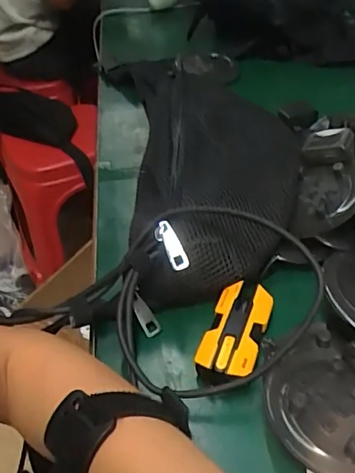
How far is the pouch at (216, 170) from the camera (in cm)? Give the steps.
Endpoints: (175, 60), (175, 307)
Physical span ≈ 21.6 cm
Apparent span = 307 − 60 = 247 px
Focal length ≈ 500 px
Depth = focal length × physical span ÷ apparent span = 500 × 21.6 ÷ 247 = 43.7 cm
